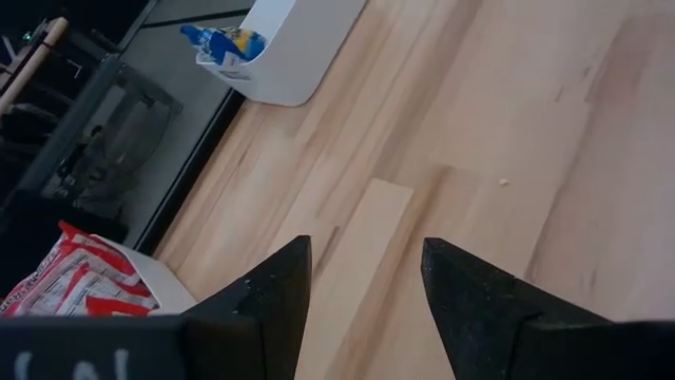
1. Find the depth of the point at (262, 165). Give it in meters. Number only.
0.383
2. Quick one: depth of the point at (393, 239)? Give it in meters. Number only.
0.261
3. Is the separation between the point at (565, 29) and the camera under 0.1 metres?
nope
